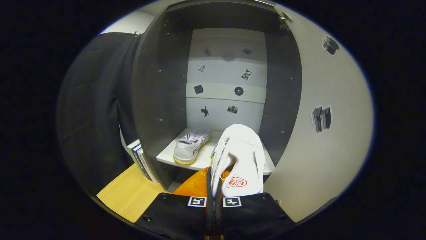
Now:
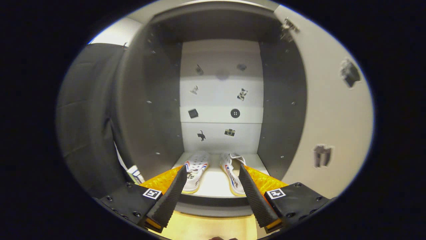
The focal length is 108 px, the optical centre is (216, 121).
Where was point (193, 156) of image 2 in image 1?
[195, 129]
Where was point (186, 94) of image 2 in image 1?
[193, 72]
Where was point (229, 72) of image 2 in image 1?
[235, 55]
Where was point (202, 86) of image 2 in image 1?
[209, 66]
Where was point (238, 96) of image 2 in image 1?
[242, 76]
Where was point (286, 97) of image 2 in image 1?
[286, 75]
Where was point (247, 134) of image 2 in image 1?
[249, 112]
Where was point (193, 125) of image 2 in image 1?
[197, 101]
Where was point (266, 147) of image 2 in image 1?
[267, 126]
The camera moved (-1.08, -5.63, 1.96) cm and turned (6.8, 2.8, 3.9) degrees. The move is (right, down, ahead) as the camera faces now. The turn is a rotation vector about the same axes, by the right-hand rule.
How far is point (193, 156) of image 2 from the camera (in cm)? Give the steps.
In image 1: (195, 129)
Lens distortion: too large to triangulate
Depth ≈ 37.5 cm
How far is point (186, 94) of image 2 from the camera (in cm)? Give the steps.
In image 1: (193, 72)
Lens distortion: too large to triangulate
Depth ≈ 40.7 cm
